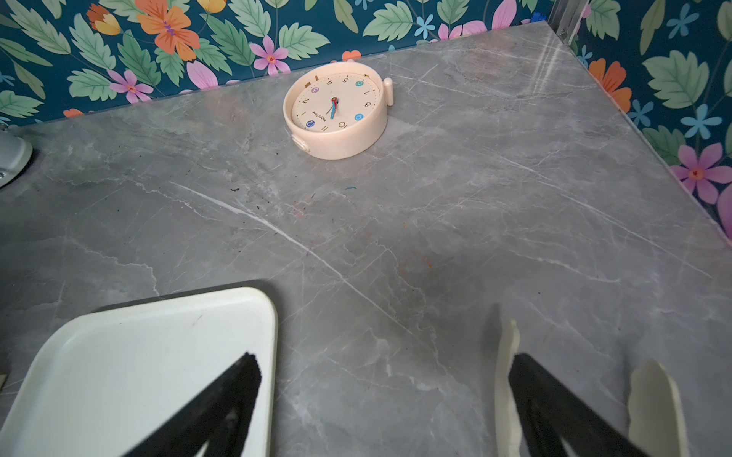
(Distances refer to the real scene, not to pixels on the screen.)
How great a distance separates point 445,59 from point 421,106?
0.098 metres

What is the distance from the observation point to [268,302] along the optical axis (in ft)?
0.734

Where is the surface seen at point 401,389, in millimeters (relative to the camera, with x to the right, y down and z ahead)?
(14, 119, 193)

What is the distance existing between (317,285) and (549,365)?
19.5 cm

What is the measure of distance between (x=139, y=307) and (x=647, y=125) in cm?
60.3

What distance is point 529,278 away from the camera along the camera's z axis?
0.219 meters

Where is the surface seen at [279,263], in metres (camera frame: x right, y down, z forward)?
(-0.102, 0.039, 0.254)

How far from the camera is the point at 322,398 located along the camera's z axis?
0.643 ft

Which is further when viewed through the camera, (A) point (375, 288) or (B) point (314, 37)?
(B) point (314, 37)

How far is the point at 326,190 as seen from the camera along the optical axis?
28.9 cm

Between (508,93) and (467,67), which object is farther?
(467,67)

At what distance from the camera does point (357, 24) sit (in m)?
0.396

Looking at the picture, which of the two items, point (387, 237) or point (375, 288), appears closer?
point (375, 288)

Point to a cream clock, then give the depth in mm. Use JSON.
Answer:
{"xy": [338, 114], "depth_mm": 302}

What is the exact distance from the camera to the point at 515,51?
1.192ft

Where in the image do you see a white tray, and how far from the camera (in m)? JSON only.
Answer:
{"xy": [138, 356], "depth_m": 0.226}

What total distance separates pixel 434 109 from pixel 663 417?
0.319 metres

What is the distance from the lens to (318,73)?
33.4cm

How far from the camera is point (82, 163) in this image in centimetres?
36.3
